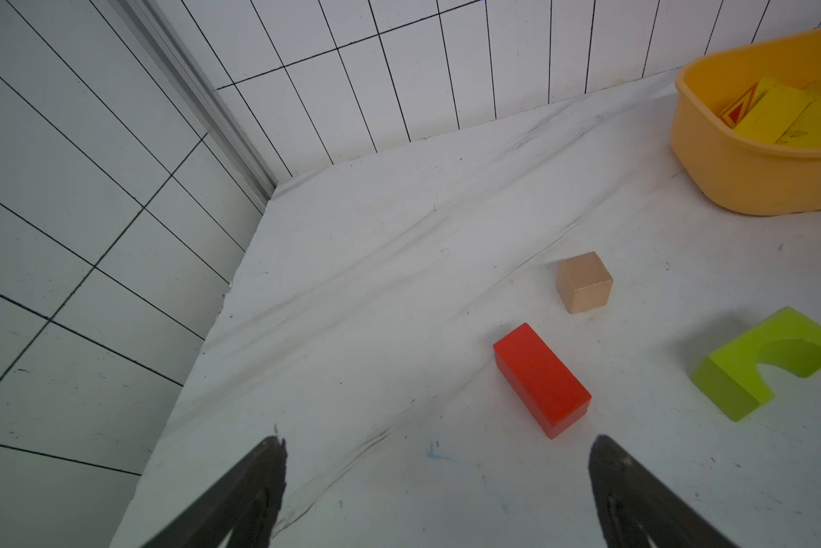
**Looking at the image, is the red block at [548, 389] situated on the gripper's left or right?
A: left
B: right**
B

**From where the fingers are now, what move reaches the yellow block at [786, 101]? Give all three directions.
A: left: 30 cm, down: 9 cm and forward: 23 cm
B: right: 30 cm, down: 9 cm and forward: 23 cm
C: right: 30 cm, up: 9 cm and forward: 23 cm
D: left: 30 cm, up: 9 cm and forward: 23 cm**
C

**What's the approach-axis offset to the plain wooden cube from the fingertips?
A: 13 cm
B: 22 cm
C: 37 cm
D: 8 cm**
A

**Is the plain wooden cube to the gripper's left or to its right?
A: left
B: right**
B

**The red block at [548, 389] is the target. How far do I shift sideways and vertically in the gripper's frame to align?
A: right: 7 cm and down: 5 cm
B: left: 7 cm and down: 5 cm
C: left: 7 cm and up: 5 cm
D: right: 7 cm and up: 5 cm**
A

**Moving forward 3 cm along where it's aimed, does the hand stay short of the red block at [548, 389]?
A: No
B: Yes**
B

